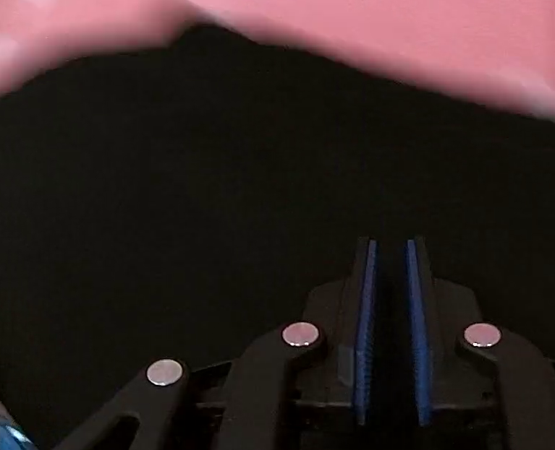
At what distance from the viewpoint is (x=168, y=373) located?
0.267 feet

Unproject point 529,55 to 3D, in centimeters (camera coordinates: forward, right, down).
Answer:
(20.7, 13.7, -9.1)

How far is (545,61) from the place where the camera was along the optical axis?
0.665 feet

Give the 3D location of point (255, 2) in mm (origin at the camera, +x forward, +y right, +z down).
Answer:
(291, -21, -154)

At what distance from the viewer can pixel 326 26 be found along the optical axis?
0.853ft

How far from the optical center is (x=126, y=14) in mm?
357

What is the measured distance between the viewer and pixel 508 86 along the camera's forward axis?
204 millimetres

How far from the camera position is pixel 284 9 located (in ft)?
0.913

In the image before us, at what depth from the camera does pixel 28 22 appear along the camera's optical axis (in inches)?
19.14

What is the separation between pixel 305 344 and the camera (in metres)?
0.086

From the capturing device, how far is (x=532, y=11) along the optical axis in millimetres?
217

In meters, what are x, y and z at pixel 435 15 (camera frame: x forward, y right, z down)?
(0.237, 0.092, -0.126)
